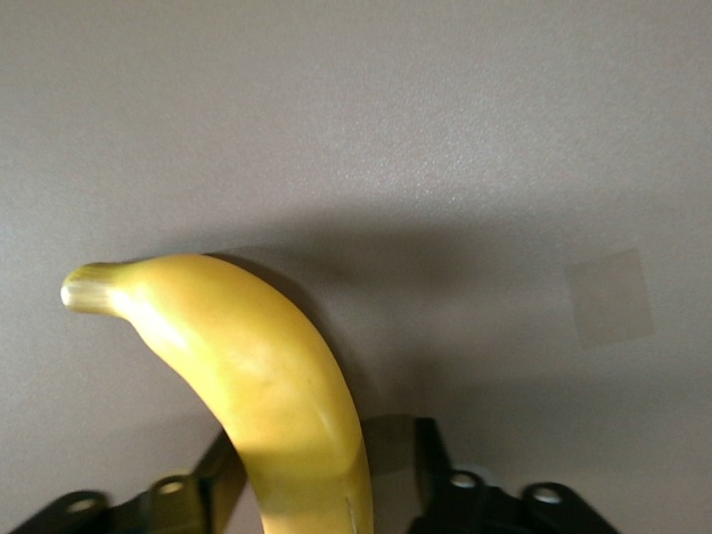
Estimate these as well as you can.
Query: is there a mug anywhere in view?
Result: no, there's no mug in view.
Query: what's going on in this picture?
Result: a yellow banana lies on a plain grey surface between the black jaws of a gripper, with a faint square patch off to the right.
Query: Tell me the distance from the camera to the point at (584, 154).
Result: 13.6 cm
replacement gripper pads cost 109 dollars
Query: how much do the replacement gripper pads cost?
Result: 109 dollars
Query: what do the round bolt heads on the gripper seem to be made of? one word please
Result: metal
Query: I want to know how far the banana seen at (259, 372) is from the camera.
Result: 12.5 cm
